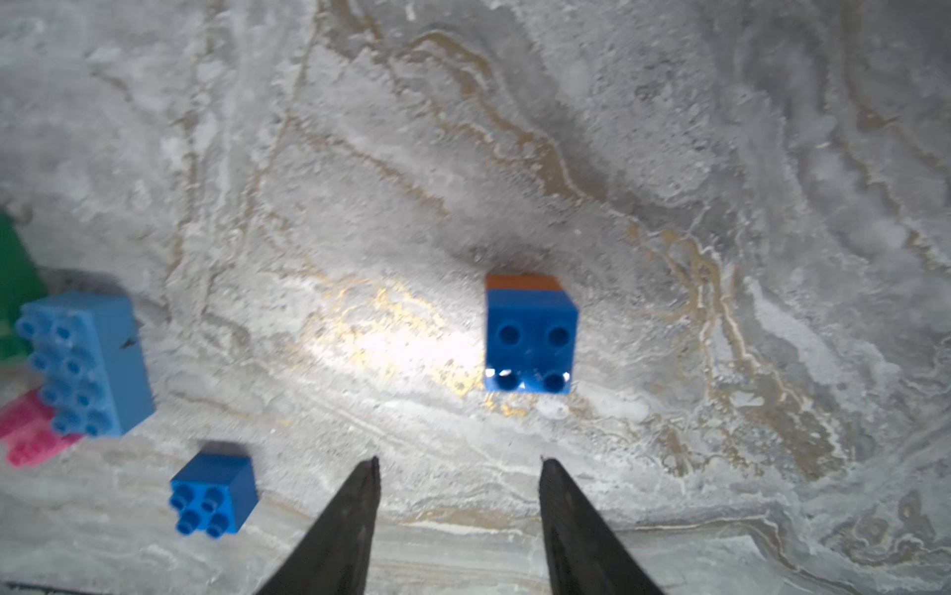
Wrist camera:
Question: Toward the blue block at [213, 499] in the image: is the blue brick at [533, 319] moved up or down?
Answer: Down.

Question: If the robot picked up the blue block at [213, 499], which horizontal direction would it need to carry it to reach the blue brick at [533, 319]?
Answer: Right.

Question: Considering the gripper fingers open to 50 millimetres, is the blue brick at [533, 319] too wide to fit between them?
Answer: No.

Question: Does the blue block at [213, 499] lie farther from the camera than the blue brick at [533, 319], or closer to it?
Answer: Farther.

